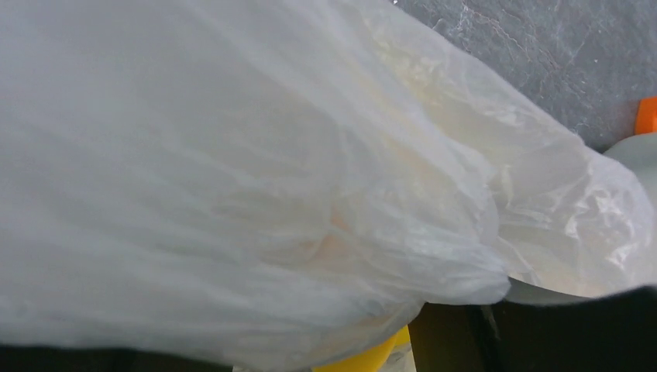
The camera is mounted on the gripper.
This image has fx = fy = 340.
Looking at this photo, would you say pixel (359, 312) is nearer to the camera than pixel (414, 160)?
Yes.

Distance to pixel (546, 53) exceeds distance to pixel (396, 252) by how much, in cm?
14.0 cm.

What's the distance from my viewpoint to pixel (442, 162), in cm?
18.0 cm.

